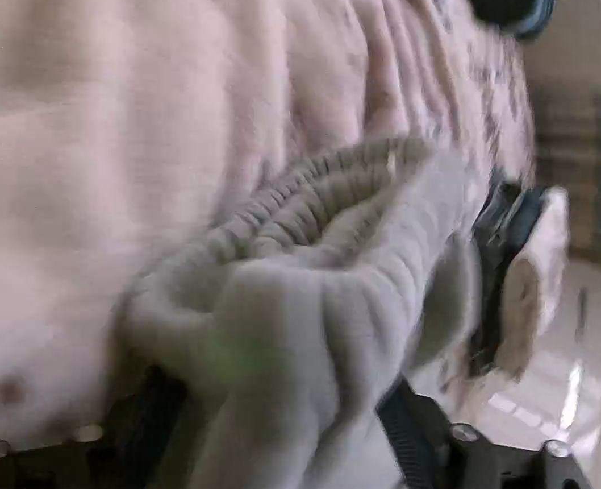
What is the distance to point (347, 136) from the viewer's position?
16.8cm

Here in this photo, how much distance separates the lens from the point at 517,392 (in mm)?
899

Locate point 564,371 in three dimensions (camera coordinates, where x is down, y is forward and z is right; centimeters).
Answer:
(41.0, 89.9, 93.5)

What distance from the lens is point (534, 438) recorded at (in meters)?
0.755

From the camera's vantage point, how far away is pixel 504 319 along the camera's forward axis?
512 millimetres

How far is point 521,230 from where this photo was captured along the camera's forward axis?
46.9 cm

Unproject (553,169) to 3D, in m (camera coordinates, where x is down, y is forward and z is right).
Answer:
(-0.386, 1.332, 1.222)

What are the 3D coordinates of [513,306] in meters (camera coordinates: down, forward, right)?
(0.095, 0.494, 0.354)

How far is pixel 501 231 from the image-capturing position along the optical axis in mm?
468

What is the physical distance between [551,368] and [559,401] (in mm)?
132

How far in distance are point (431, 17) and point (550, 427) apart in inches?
44.22

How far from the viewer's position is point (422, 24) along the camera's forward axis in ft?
0.810

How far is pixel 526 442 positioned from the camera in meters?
0.754

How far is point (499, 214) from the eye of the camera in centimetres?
47.0
